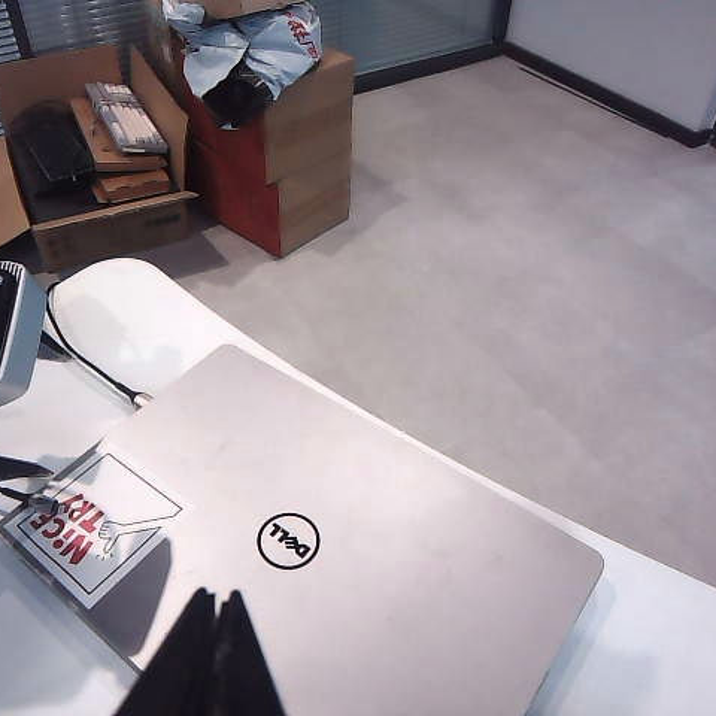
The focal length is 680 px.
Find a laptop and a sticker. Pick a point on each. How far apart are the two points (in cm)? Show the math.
Laptop: at (403, 589), depth ≈ 41.0 cm
Sticker: at (115, 515), depth ≈ 45.4 cm
Difference across the image ≈ 18.8 cm
Depth difference = 45.4 − 41.0 = 4.4 cm
Total distance = √(difference across the image² + depth difference²) = √(18.8² + 4.4²) = 19.3 cm
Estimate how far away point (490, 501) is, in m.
0.452
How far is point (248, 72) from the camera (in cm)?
148.4
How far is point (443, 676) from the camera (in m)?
0.373
